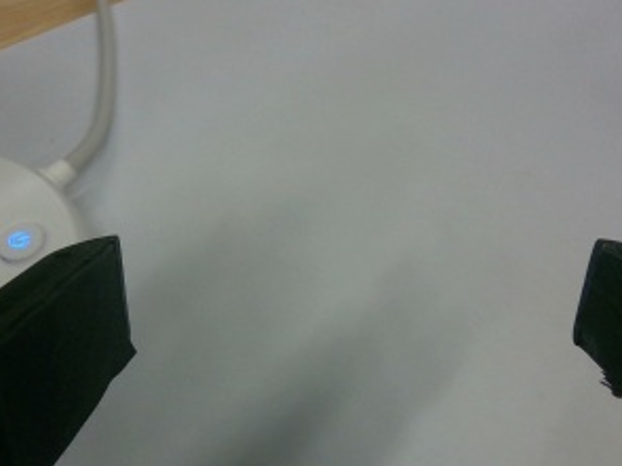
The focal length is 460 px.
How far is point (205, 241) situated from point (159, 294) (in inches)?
1.19

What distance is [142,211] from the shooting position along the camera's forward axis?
0.204m

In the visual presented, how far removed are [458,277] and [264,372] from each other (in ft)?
0.316

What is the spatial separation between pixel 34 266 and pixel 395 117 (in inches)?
8.42

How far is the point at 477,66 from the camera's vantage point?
28.7 cm

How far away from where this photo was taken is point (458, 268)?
0.209m

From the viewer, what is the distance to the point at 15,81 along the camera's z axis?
234 millimetres

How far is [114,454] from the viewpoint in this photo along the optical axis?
0.154 m

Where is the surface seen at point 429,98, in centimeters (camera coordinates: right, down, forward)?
(6.9, -7.8, 26.7)

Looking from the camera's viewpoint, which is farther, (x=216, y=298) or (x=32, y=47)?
(x=32, y=47)

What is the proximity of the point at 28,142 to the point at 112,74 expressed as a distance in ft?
0.186

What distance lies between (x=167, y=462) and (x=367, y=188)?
0.477 feet

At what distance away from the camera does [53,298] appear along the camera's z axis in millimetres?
67

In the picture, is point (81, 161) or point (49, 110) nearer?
point (81, 161)

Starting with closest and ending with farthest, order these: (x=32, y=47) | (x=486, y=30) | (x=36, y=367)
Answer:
(x=36, y=367)
(x=32, y=47)
(x=486, y=30)

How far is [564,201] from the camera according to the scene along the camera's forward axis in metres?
0.238

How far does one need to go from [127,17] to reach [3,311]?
258mm

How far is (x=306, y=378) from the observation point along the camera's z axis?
17.5 cm

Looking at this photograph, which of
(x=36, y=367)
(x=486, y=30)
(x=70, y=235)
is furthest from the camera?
(x=486, y=30)

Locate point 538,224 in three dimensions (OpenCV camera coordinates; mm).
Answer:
(114, -4, 228)

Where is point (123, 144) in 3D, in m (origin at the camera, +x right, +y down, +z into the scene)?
(-0.091, -0.043, 0.222)

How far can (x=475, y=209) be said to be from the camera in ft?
0.748
